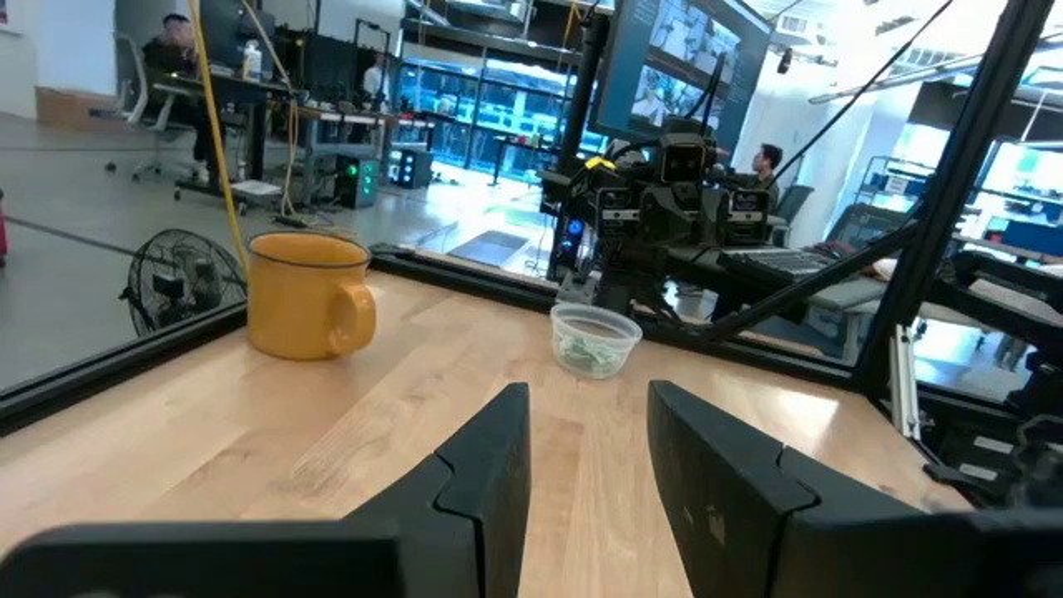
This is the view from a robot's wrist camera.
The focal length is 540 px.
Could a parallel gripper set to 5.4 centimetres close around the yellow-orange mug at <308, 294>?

nope

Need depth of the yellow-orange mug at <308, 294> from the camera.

46.8 centimetres

